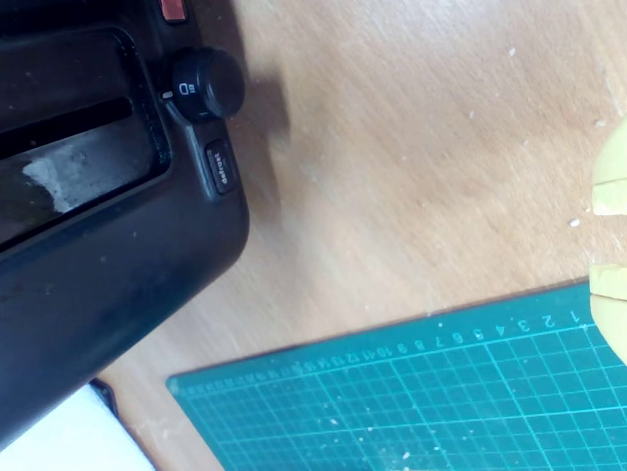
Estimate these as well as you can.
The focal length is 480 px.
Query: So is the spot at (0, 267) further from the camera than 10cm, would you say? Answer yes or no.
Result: yes
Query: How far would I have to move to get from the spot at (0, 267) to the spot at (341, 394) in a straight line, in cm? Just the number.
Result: 27.8
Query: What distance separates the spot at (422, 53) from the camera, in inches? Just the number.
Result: 10.1
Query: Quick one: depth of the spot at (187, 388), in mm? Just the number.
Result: 497
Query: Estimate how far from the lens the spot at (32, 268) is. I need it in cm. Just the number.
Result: 19.1
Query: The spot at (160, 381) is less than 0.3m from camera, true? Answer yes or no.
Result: no
